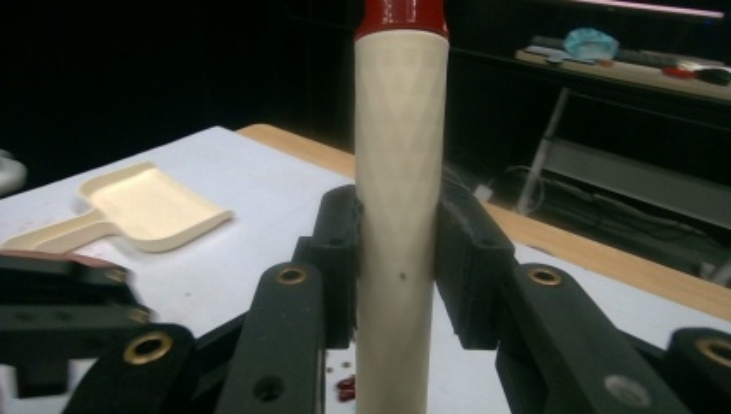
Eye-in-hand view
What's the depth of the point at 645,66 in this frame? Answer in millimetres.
1121 mm

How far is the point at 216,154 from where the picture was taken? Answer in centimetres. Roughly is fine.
56 cm

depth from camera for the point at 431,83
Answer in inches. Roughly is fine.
3 in

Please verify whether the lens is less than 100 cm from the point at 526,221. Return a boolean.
true

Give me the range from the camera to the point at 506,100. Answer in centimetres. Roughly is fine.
165 cm

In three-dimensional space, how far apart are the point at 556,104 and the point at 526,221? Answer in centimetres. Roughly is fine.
122 cm

